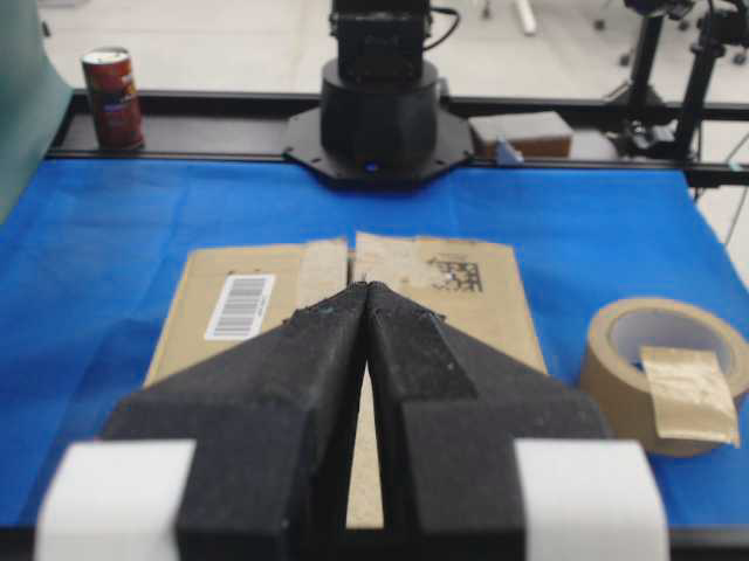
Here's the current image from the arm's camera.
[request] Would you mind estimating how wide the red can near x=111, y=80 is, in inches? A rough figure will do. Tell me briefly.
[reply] To fit around the red can near x=111, y=80, the fingers should spread 2 inches.
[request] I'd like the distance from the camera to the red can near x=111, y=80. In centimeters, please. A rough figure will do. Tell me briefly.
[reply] Measured from the camera, the red can near x=111, y=80 is 75 centimeters away.
